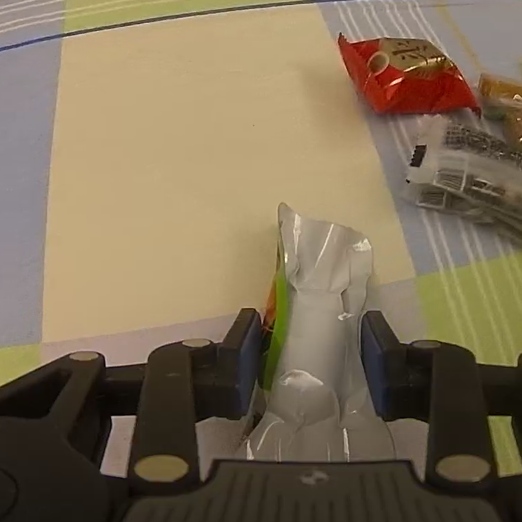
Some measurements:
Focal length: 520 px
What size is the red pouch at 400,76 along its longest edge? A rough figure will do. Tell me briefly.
The true length of the red pouch at 400,76, not its pixel size, is 0.05 m.
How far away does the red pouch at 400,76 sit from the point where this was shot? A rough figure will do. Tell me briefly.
From where the picture was taken, the red pouch at 400,76 is about 0.21 m away.
